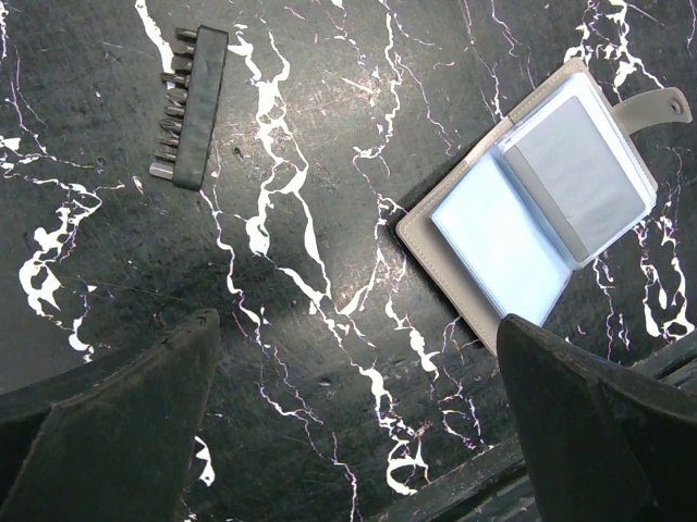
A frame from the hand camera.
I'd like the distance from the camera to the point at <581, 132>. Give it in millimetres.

approx. 264mm

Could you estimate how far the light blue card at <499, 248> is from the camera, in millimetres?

approx. 259mm

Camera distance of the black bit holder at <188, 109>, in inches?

approx. 9in

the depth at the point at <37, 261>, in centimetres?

approx. 23cm

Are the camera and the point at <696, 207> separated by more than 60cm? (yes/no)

no

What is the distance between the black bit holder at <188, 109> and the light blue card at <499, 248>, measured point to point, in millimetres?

approx. 176mm

